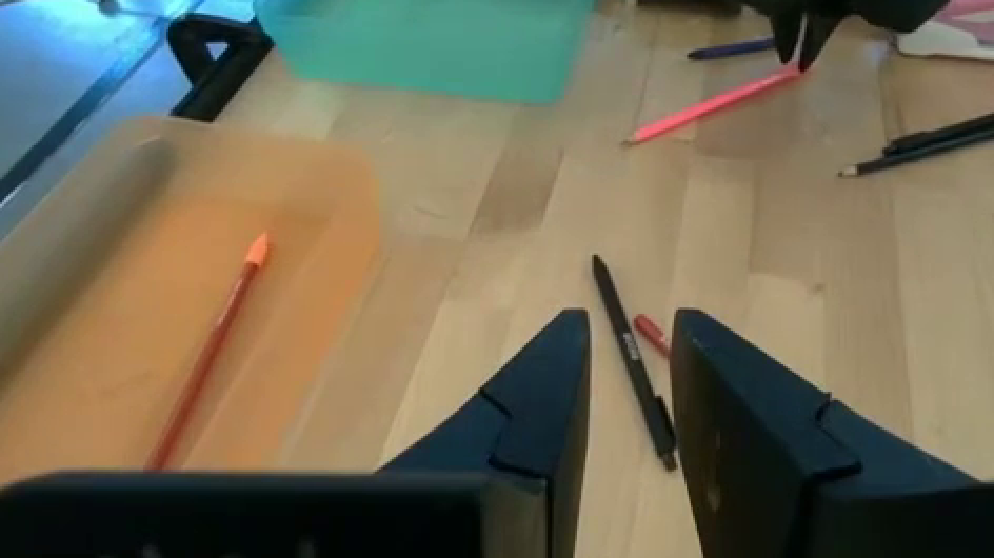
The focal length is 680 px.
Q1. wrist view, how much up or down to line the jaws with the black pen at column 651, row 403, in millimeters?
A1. down by 166

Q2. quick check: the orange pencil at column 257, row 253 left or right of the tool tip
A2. left

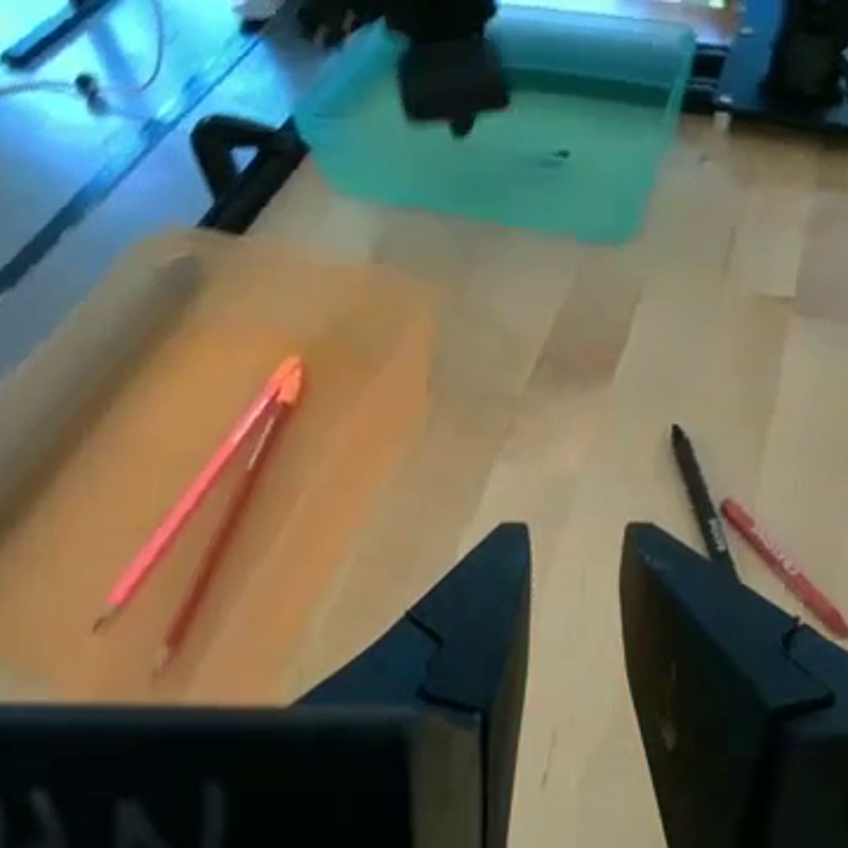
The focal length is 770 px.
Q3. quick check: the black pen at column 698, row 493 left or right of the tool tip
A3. right

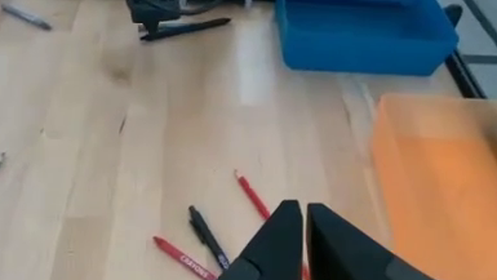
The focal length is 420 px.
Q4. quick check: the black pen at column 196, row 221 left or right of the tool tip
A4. left

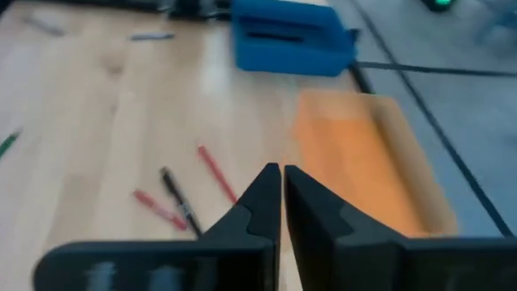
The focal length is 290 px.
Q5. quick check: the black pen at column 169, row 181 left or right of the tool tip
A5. left

